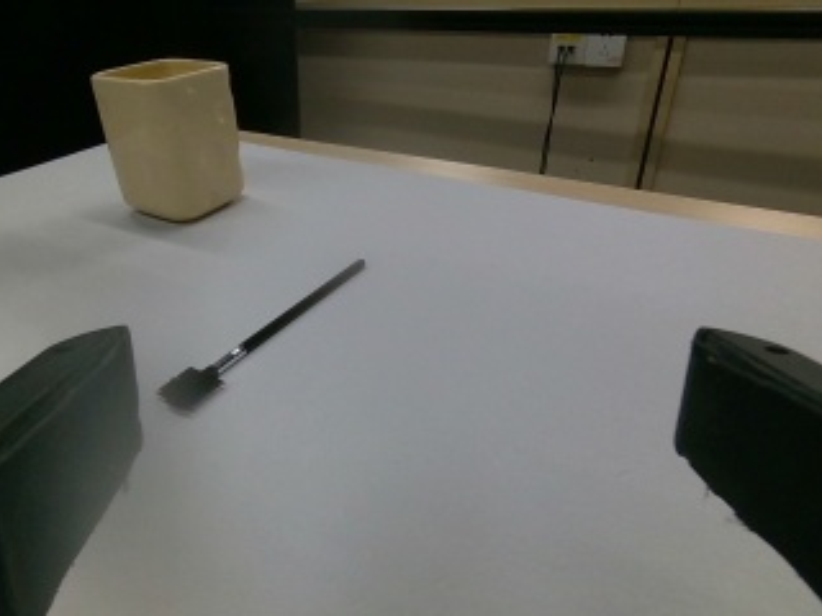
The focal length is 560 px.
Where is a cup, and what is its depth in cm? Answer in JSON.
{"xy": [165, 109], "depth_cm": 39.5}
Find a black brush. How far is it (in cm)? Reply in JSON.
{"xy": [196, 383], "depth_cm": 27.3}
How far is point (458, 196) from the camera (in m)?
0.468
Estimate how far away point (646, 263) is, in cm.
35.5
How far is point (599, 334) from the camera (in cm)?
29.2
